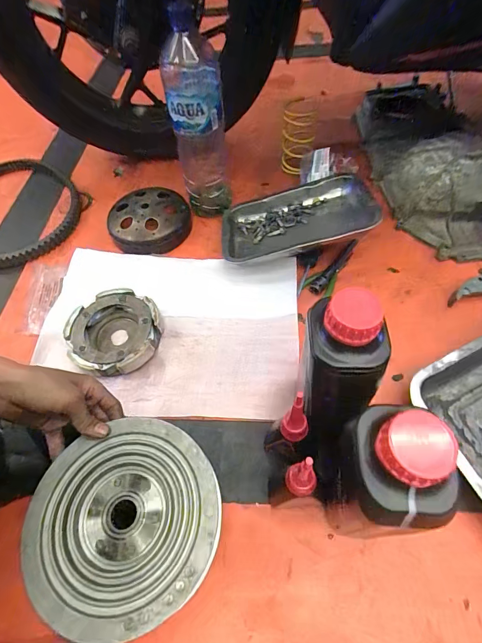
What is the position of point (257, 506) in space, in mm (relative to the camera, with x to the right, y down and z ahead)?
(19, 218, 410)

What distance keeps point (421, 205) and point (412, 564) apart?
0.55 m

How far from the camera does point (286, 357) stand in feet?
1.66

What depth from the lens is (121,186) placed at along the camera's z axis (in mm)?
839

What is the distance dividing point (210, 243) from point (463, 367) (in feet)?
1.48

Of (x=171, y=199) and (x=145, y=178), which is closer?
(x=171, y=199)

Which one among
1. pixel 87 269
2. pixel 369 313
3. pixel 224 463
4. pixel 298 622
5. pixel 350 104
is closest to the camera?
pixel 369 313

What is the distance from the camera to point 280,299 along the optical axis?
561 mm

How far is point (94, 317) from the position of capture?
55.5 cm

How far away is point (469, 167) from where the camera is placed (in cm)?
58.4

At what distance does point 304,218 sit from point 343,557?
0.52 metres

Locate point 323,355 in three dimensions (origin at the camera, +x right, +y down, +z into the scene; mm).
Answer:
(69, 29, 292)

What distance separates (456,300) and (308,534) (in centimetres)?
40.6

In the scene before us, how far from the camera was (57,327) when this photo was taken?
1.876ft

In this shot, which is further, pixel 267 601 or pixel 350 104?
pixel 350 104

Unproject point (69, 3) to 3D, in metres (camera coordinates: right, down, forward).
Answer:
(-0.314, -0.582, 0.635)

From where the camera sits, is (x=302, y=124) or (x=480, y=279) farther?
(x=302, y=124)

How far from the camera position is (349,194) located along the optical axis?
63.3 cm

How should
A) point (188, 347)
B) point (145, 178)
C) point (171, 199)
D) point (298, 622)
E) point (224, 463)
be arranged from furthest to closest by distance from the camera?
point (145, 178), point (171, 199), point (188, 347), point (224, 463), point (298, 622)

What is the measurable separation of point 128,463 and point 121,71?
30.84 inches

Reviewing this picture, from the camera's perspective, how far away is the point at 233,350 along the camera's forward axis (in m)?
0.53

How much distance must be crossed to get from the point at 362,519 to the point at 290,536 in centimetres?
8.4

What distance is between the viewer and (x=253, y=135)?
0.85 m
